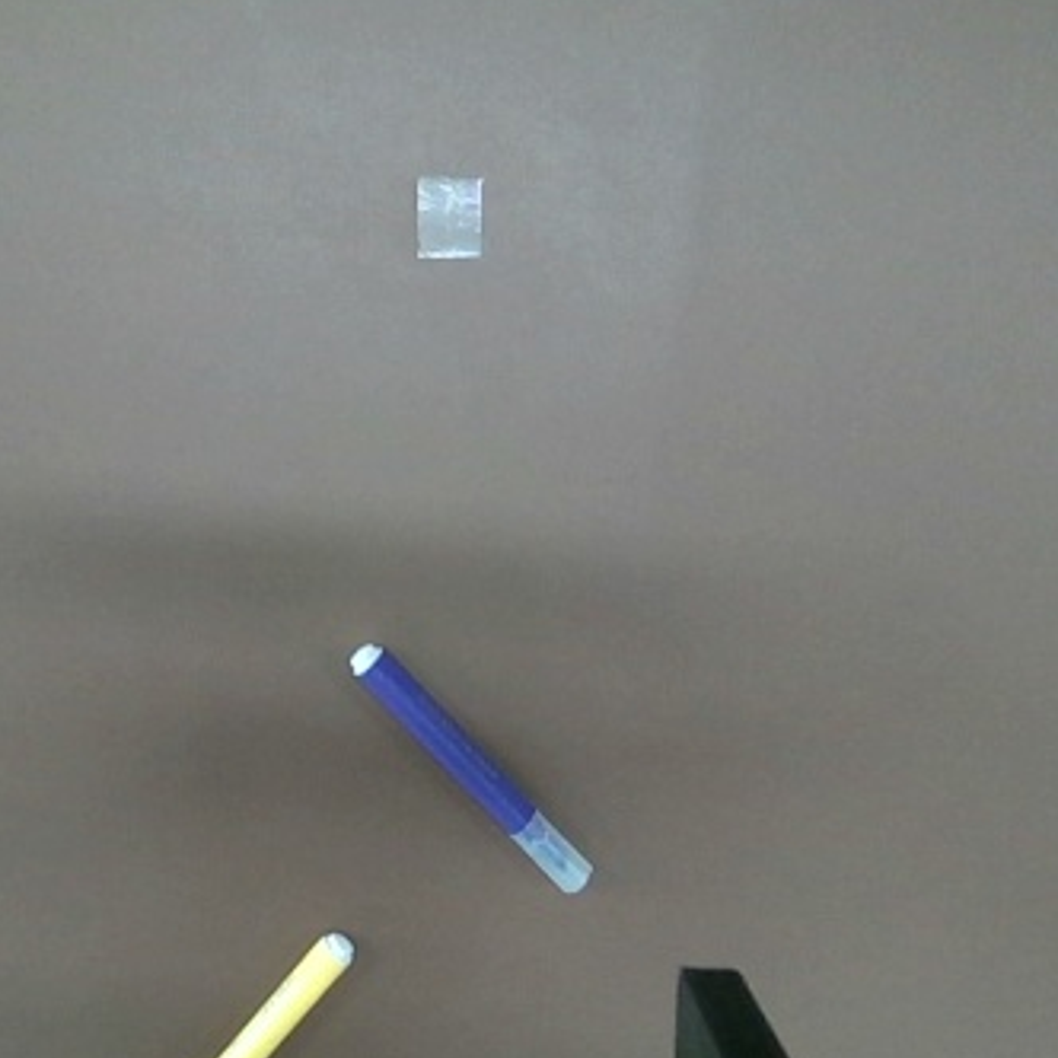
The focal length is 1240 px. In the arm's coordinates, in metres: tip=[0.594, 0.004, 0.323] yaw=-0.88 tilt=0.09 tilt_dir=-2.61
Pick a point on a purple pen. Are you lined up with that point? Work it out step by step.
Purple pen: pixel (377, 667)
Where the gripper would land: (378, 537)
Error right in the image ~ -0.002 m
Error up in the image ~ -0.051 m
Image right, in the arm's axes = (cos(yaw), sin(yaw)) = (cos(-0.88), sin(-0.88)) = (0.637, -0.771)
Image up, in the arm's axes = (-sin(yaw), cos(yaw)) = (0.771, 0.637)
Move = error right * image right + error up * image up = -0.002 * (0.637, -0.771) + (-0.051) * (0.771, 0.637) = (-0.041, -0.031) m
New position = tip + move = (0.594, 0.004) + (-0.041, -0.031) = (0.553, -0.027) m
Length of the move = sqrt((-0.041)**2 + (-0.031)**2) = 0.051 m
Lined up (within 0.02 m)? 0.051 >= 0.02, so no
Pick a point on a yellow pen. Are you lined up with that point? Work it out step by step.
Yellow pen: pixel (323, 963)
Where the gripper would land: (378, 537)
Error right in the image ~ -0.027 m
Error up in the image ~ -0.175 m
Image right, in the arm's axes = (cos(yaw), sin(yaw)) = (cos(-0.88), sin(-0.88)) = (0.637, -0.771)
Image up, in the arm's axes = (-sin(yaw), cos(yaw)) = (0.771, 0.637)
Move = error right * image right + error up * image up = -0.027 * (0.637, -0.771) + (-0.175) * (0.771, 0.637) = (-0.152, -0.091) m
New position = tip + move = (0.594, 0.004) + (-0.152, -0.091) = (0.442, -0.087) m
Length of the move = sqrt((-0.152)**2 + (-0.091)**2) = 0.177 m
Lined up (within 0.02 m)? 0.177 >= 0.02, so no
